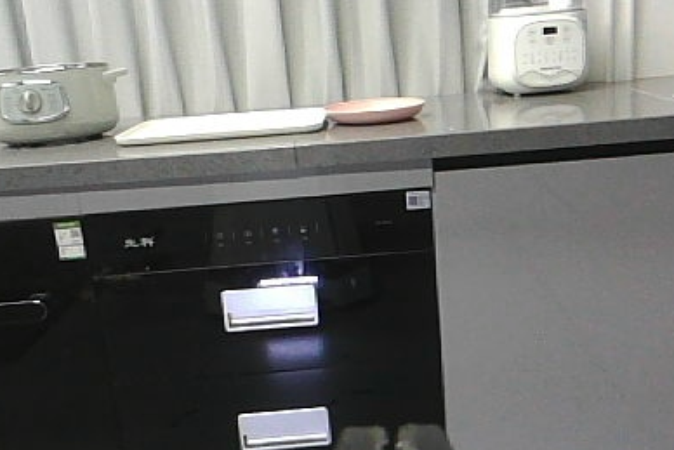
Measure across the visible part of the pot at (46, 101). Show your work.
Physical size ≈ 13.7 cm
Endpoints: (43, 64), (50, 140)
Apparent size = √((50 - 43)² + (140 - 64)²) = 76 px
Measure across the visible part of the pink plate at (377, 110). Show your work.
Physical size ≈ 17.3 cm
Endpoints: (327, 114), (420, 107)
Apparent size = √((420 - 327)² + (114 - 107)²) = 93 px
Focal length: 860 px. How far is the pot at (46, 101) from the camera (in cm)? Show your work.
Distance from the camera = focal length · physical size / apparent size = 860 · 13.7 / 76 = 155.0 cm
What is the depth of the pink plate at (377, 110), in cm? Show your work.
Distance from the camera = focal length · physical size / apparent size = 860 · 17.3 / 93 = 160.0 cm
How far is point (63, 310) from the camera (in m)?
1.487
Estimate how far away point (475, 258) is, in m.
1.486
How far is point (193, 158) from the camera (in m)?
1.406
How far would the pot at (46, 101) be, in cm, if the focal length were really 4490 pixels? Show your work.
Distance from the camera = focal length · physical size / apparent size = 4490 · 13.7 / 76 = 809.4 cm
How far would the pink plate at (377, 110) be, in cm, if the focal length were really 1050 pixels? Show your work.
Distance from the camera = focal length · physical size / apparent size = 1050 · 17.3 / 93 = 195.3 cm
